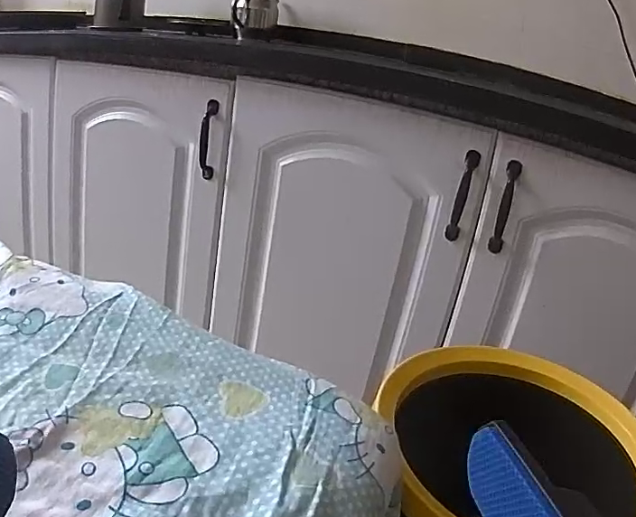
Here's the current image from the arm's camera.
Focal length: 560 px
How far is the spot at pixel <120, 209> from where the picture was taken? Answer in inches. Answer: 38.5 inches
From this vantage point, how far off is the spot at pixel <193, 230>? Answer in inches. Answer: 36.7 inches
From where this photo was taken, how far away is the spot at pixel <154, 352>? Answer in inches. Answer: 13.8 inches
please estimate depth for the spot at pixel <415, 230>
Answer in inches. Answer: 31.1 inches
